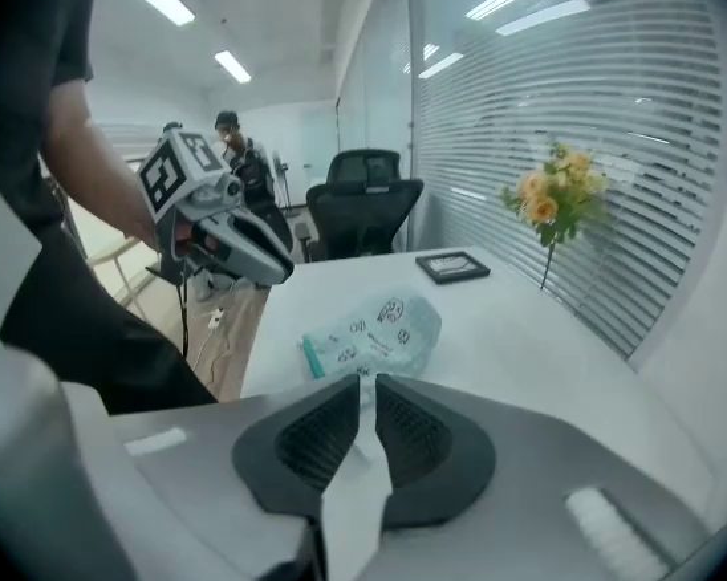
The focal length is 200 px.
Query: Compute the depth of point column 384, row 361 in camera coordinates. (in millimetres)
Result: 251 mm, roughly.
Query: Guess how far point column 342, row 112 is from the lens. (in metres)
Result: 2.666 m.
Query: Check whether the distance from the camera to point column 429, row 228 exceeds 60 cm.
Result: Yes.
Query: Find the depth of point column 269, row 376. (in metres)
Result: Estimated at 0.267 m.
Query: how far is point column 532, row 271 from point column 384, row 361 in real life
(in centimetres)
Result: Around 44.8 cm, point to point.
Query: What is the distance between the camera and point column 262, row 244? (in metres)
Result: Approximately 0.229 m.
